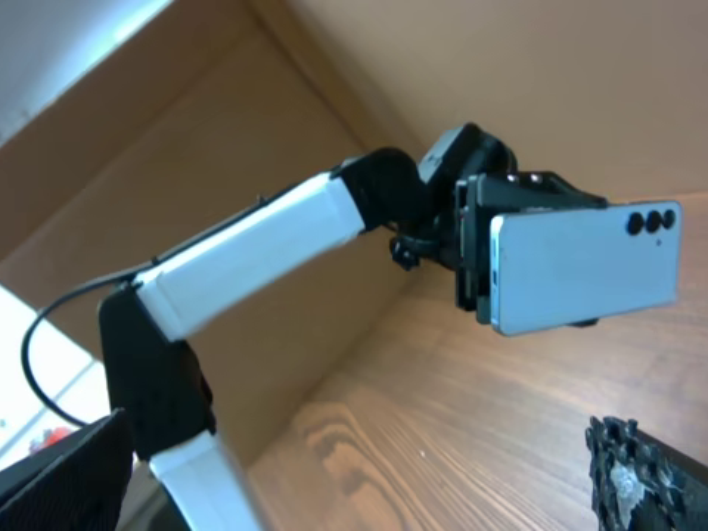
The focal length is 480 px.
I need the width of the phone.
1: 39 mm
2: 68 mm
3: 23 mm
4: 118 mm
2: 68 mm
